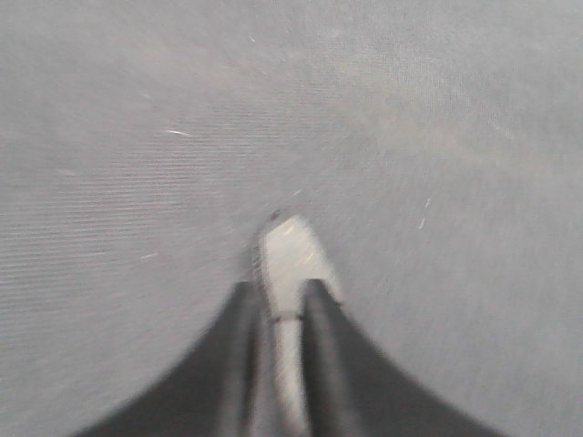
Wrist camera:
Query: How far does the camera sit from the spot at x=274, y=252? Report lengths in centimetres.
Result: Roughly 22.1 centimetres from the viewpoint.
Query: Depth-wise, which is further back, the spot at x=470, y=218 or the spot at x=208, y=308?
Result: I think the spot at x=470, y=218.
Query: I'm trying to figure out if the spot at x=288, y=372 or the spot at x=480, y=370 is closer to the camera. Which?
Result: The closer one is the spot at x=288, y=372.
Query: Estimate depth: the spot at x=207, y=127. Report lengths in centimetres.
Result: Looks like 26.2 centimetres.
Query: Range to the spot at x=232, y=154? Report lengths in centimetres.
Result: Maybe 25.7 centimetres.
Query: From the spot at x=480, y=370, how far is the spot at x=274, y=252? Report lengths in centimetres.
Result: Straight line: 11.9 centimetres.
